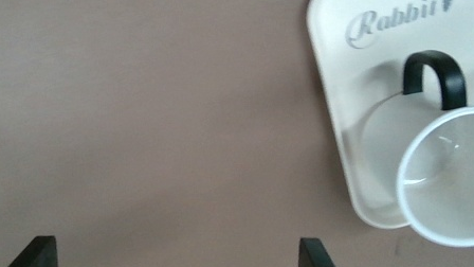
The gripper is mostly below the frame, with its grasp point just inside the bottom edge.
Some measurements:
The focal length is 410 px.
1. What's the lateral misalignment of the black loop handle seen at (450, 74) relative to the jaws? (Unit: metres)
0.171 m to the right.
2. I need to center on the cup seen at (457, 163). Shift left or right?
Right.
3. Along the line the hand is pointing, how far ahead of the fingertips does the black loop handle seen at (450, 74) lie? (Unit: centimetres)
10.8 cm.
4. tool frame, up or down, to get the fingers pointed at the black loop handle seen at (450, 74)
Up.
